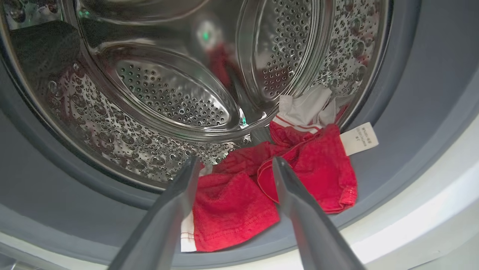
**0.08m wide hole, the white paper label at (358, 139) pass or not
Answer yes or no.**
Yes.

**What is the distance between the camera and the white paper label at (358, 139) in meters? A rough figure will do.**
0.18

